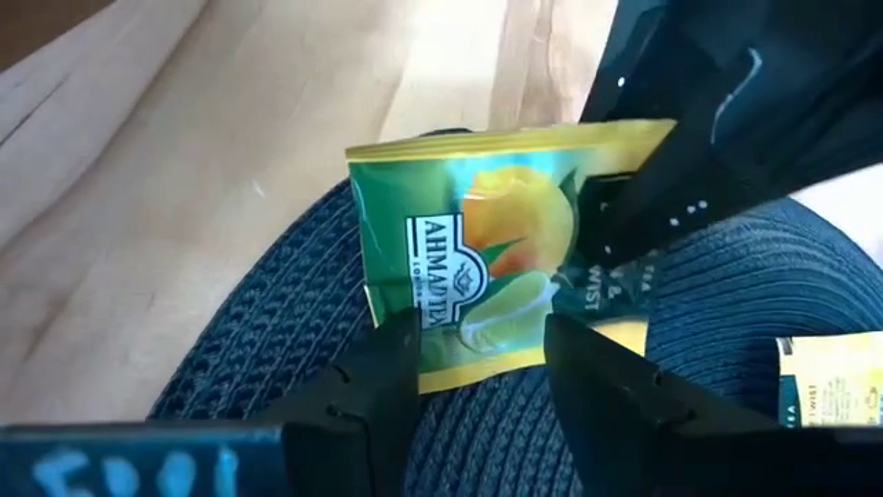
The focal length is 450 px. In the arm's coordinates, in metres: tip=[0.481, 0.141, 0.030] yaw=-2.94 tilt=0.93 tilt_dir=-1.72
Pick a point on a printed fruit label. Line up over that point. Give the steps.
Printed fruit label: pixel (478, 249)
Spot straight below the gripper: (486, 330)
Gap right in the image ≈ -0.010 m
Gap up in the image ≈ 0.012 m
Image right, in the arm's axes = (cos(yaw), sin(yaw)) = (cos(-2.94), sin(-2.94)) = (-0.980, -0.200)
Image up, in the arm's axes = (-sin(yaw), cos(yaw)) = (0.200, -0.980)
Move = gap right * image right + gap up * image up = -0.010 * (-0.980, -0.200) + 0.012 * (0.200, -0.980) = (0.012, -0.010) m
Goal = tip + move = (0.481, 0.141) + (0.012, -0.010) = (0.493, 0.131) m
Distance to move = sqrt(0.012^2 + (-0.010)^2) = 0.016 m
Lined up before the move (within 0.02 m)? 0.016 < 0.02, so yes
